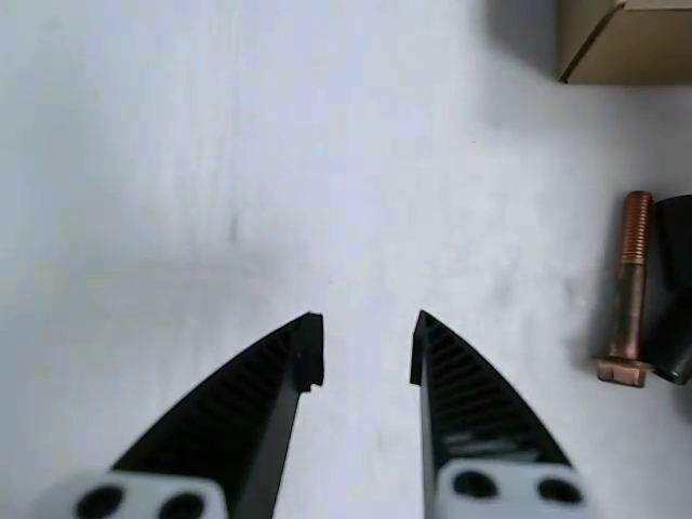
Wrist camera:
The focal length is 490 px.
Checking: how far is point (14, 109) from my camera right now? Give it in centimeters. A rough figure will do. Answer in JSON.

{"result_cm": 23}

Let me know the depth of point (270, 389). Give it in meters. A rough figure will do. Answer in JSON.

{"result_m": 0.10}

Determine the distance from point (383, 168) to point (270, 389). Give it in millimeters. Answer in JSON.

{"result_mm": 130}

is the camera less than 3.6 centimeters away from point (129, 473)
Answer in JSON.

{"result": false}

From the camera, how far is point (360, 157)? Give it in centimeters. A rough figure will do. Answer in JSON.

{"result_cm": 21}

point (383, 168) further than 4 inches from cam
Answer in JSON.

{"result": true}

